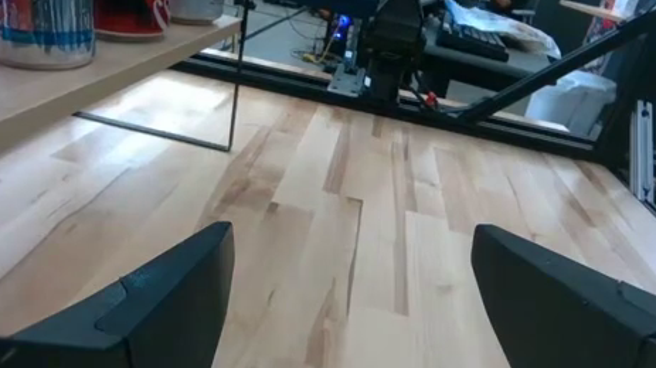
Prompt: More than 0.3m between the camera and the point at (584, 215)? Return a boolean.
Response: true

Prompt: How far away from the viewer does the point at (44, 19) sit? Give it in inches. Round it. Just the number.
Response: 9

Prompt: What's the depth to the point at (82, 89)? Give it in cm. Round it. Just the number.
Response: 22

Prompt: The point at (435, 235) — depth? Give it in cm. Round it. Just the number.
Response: 45

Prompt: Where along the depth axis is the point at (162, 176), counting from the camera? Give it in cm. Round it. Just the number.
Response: 45

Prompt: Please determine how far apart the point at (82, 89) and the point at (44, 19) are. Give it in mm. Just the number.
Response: 39

